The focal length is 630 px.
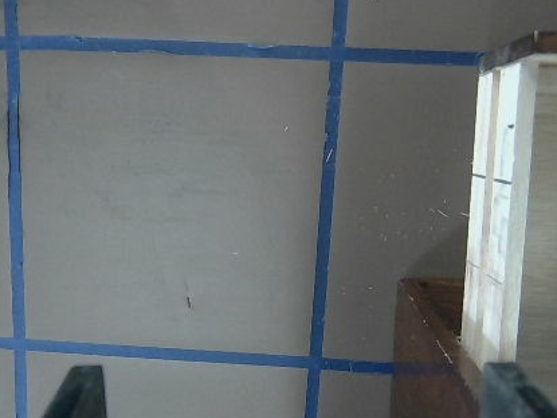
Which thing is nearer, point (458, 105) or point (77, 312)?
point (458, 105)

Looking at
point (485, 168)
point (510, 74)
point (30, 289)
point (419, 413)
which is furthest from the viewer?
point (30, 289)

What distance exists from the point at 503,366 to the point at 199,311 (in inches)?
14.51

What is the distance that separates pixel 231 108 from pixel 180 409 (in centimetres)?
24.3

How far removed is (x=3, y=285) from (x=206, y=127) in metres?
0.206

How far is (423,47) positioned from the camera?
17.78 inches

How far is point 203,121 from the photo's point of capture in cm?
46.2

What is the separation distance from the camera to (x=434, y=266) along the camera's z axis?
18.84 inches

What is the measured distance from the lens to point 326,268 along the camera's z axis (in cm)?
48.0

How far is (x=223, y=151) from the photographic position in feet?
1.528

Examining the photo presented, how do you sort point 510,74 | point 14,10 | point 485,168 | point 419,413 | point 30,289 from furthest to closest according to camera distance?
point 30,289 > point 14,10 > point 419,413 > point 485,168 > point 510,74

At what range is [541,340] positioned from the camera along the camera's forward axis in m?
0.354

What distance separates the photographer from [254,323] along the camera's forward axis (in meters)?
0.488

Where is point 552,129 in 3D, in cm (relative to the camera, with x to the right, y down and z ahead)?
(14.5, -4.2, 34.2)

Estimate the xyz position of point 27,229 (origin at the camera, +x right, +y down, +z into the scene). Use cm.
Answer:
(-19.5, 1.6, 47.8)

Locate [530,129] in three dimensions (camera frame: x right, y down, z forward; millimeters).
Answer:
(115, -36, 294)

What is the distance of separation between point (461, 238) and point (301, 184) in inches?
4.94

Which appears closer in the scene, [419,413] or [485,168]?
[485,168]

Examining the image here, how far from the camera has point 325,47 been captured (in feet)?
1.484

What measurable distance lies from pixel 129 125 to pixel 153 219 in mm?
73

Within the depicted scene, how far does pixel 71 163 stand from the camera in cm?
46.9

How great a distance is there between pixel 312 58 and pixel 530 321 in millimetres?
229

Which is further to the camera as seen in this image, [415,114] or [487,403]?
[415,114]
